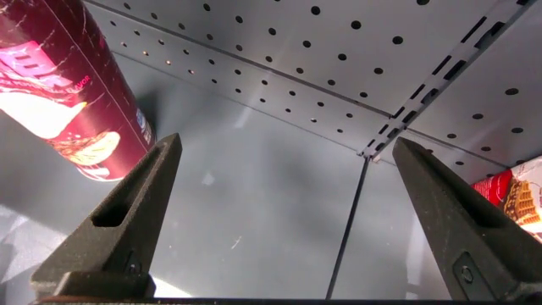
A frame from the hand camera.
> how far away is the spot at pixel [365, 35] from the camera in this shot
The spot at pixel [365, 35] sits about 16.9 cm away.
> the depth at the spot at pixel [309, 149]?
The spot at pixel [309, 149] sits about 27.2 cm away.
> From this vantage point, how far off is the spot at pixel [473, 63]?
I'd estimate 15.7 cm.
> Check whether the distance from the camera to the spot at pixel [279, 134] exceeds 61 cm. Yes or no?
no
